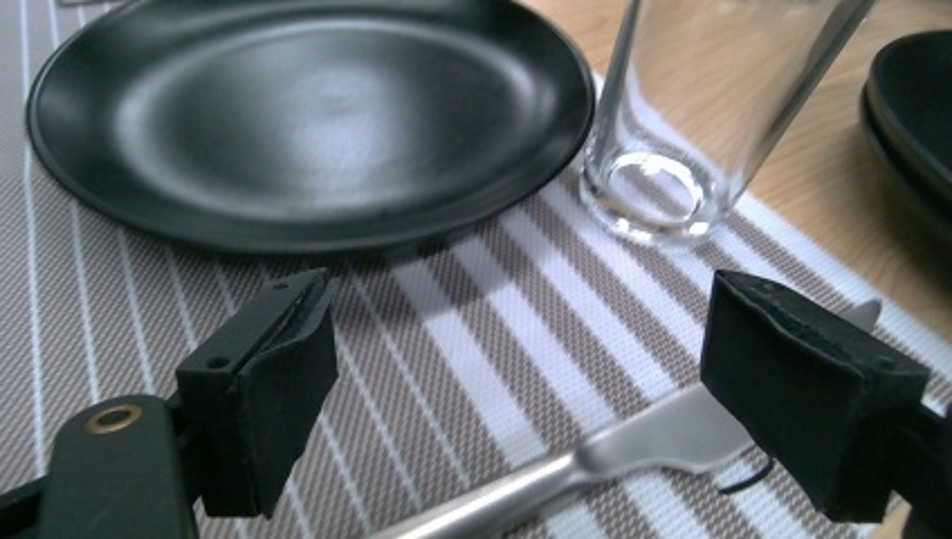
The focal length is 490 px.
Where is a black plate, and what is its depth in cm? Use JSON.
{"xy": [263, 126], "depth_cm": 20.3}
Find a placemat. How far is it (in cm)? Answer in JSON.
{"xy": [519, 333], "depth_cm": 15.3}
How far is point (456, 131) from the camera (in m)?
0.208
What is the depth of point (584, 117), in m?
0.183
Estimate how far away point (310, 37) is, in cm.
24.6
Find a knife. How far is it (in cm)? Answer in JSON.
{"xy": [685, 436], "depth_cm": 13.5}
